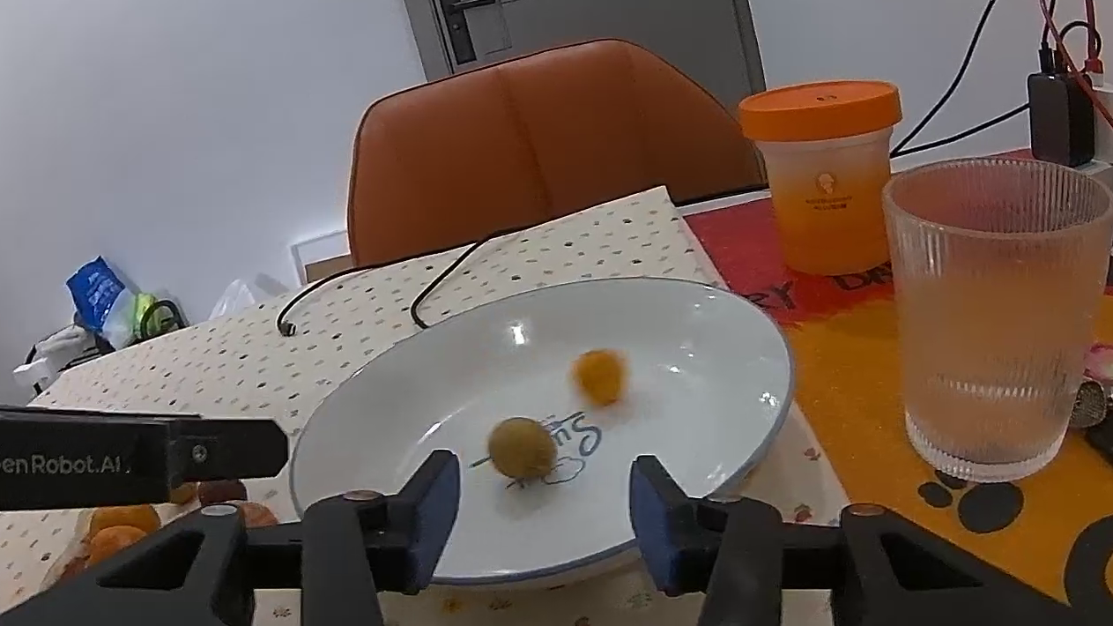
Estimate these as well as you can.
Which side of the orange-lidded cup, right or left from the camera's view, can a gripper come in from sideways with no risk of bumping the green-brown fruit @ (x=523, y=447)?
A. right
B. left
A
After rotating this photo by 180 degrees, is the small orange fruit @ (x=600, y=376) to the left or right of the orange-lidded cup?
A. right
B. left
A
